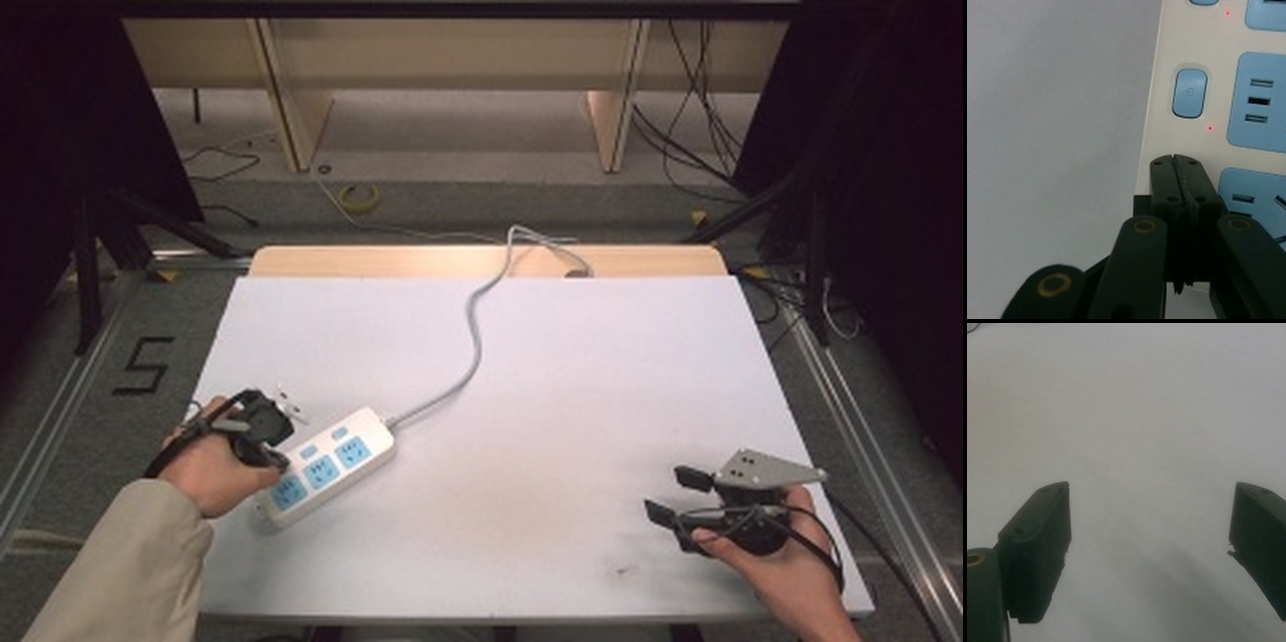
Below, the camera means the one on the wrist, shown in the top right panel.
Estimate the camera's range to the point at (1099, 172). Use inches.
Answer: 5.9
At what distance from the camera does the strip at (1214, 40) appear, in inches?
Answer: 4.1
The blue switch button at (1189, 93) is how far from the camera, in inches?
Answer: 4.2
